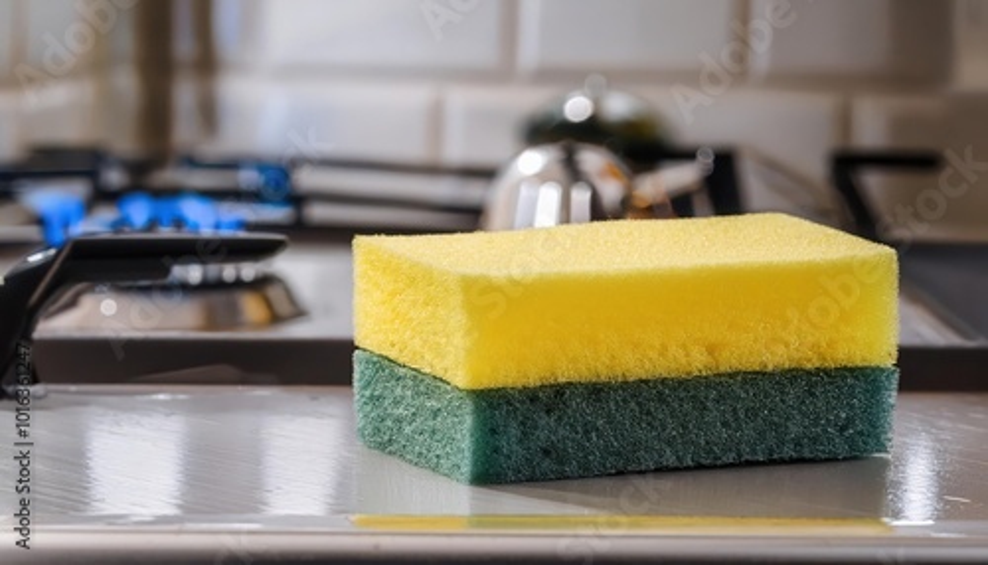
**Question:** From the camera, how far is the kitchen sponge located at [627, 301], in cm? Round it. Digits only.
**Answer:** 56

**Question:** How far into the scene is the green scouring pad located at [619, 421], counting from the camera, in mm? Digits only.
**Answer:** 566

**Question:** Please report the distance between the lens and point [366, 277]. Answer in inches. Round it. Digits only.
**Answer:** 23

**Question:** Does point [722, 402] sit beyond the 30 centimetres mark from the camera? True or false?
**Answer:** True

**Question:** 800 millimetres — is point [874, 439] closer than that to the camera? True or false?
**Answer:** True

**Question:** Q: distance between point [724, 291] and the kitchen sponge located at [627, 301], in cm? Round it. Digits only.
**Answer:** 2

